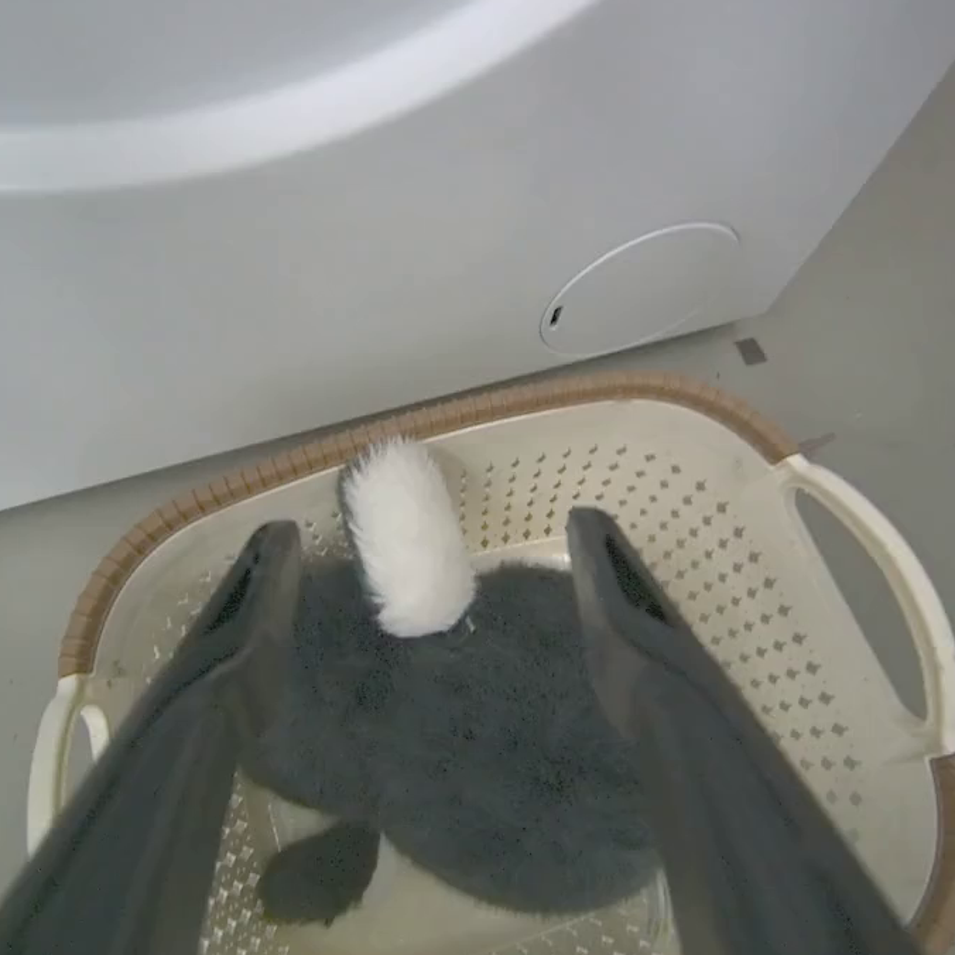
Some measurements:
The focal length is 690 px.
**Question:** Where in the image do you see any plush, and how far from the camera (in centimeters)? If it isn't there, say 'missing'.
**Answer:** x=464, y=755, 27.2 cm

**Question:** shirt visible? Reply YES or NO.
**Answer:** NO

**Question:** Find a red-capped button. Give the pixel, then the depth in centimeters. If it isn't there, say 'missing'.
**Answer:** missing

